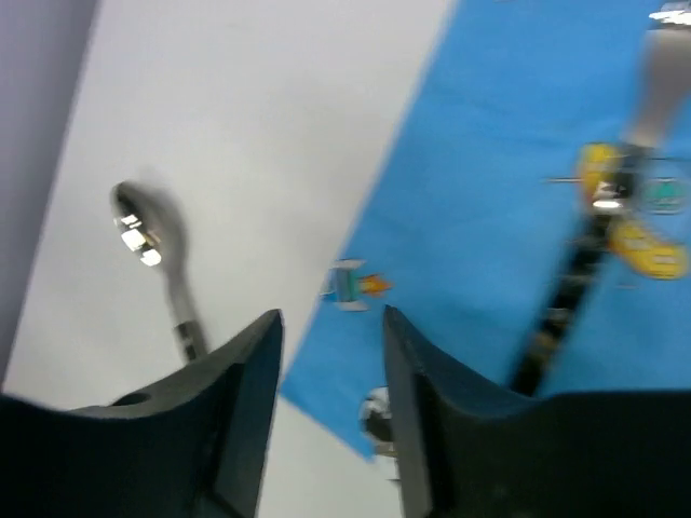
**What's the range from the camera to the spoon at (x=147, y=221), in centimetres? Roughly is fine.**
About 27 cm.

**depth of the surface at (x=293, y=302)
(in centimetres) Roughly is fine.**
About 24 cm.

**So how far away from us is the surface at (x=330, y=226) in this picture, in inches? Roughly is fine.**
About 9 in.

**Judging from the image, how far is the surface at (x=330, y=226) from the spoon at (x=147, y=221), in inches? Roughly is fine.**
About 5 in.

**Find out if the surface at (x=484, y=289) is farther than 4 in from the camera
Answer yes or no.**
Yes.

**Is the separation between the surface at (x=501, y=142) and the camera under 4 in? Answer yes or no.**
No.

